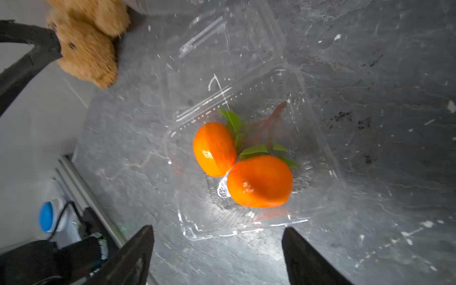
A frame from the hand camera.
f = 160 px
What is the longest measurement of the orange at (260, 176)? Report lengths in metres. 0.059 m
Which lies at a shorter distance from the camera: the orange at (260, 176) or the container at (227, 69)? the orange
